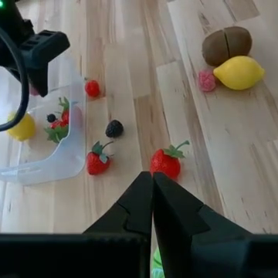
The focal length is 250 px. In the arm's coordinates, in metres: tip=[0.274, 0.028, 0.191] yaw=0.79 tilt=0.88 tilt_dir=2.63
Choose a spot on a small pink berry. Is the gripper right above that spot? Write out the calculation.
Small pink berry: at (206, 80)
Spot straight below the gripper: (198, 237)
Error right in the picture: about 0.036 m
Error up in the picture: about 0.198 m
Picture right, in the arm's axes = (cos(yaw), sin(yaw)) = (cos(0.79), sin(0.79)) = (0.704, 0.710)
Picture up, in the arm's axes = (-sin(yaw), cos(yaw)) = (-0.710, 0.704)
Move = error right * picture right + error up * picture up = 0.036 * (0.704, 0.710) + 0.198 * (-0.710, 0.704) = (-0.115, 0.165) m
Target = tip + move = (0.274, 0.028) + (-0.115, 0.165) = (0.159, 0.193) m
Distance to move = sqrt((-0.115)^2 + 0.165^2) = 0.201 m
Lined up (within 0.02 m)? 0.201 >= 0.02, so no
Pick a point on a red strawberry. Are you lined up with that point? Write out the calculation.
Red strawberry: at (98, 160)
Spot straight below the gripper: (198, 237)
Error right in the picture: about -0.118 m
Error up in the picture: about 0.099 m
Picture right, in the arm's axes = (cos(yaw), sin(yaw)) = (cos(0.79), sin(0.79)) = (0.704, 0.710)
Picture up, in the arm's axes = (-sin(yaw), cos(yaw)) = (-0.710, 0.704)
Move = error right * picture right + error up * picture up = -0.118 * (0.704, 0.710) + 0.099 * (-0.710, 0.704) = (-0.153, -0.014) m
Target = tip + move = (0.274, 0.028) + (-0.153, -0.014) = (0.121, 0.014) m
Distance to move = sqrt((-0.153)^2 + (-0.014)^2) = 0.154 m
Lined up (within 0.02 m)? 0.154 >= 0.02, so no
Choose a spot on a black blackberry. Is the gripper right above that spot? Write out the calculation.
Black blackberry: at (114, 128)
Spot straight below the gripper: (198, 237)
Error right in the picture: about -0.096 m
Error up in the picture: about 0.145 m
Picture right, in the arm's axes = (cos(yaw), sin(yaw)) = (cos(0.79), sin(0.79)) = (0.704, 0.710)
Picture up, in the arm's axes = (-sin(yaw), cos(yaw)) = (-0.710, 0.704)
Move = error right * picture right + error up * picture up = -0.096 * (0.704, 0.710) + 0.145 * (-0.710, 0.704) = (-0.171, 0.034) m
Target = tip + move = (0.274, 0.028) + (-0.171, 0.034) = (0.103, 0.062) m
Distance to move = sqrt((-0.171)^2 + 0.034^2) = 0.174 m
Lined up (within 0.02 m)? 0.174 >= 0.02, so no
